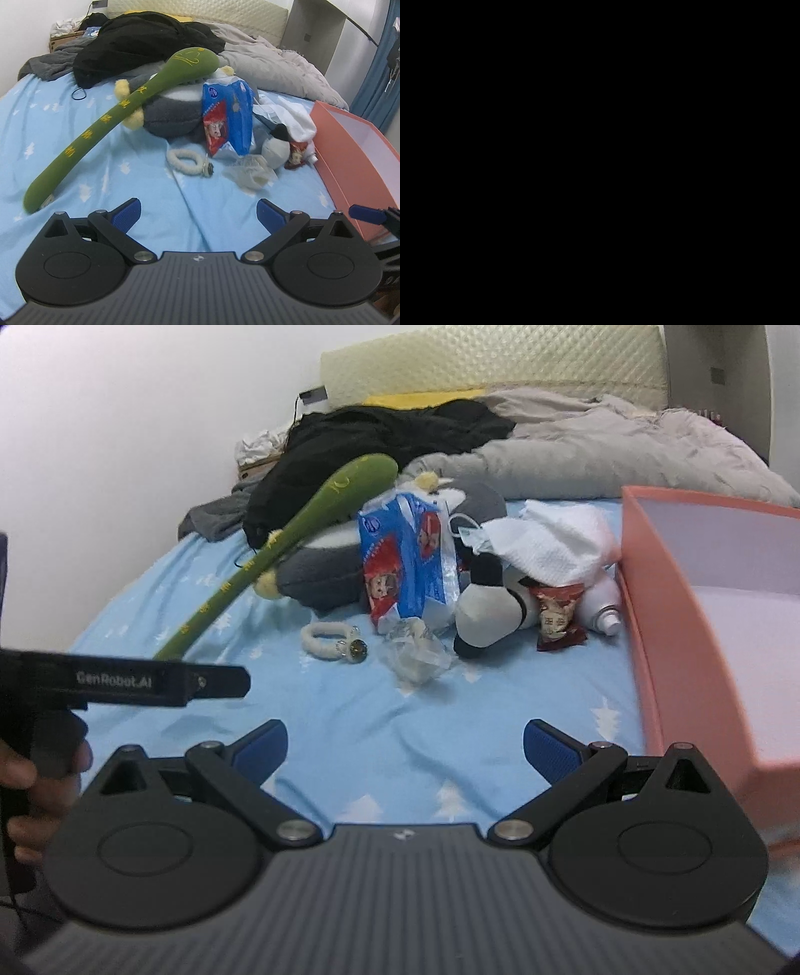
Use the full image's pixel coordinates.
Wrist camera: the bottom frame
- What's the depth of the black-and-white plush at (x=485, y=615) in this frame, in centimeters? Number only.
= 30.3
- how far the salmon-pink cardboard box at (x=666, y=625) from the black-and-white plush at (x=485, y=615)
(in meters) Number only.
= 0.146
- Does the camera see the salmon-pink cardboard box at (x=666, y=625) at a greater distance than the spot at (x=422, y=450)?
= no
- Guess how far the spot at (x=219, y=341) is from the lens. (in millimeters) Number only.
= 1287
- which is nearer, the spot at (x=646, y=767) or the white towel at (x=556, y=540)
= spot at (x=646, y=767)
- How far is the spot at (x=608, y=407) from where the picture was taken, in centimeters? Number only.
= 85.6
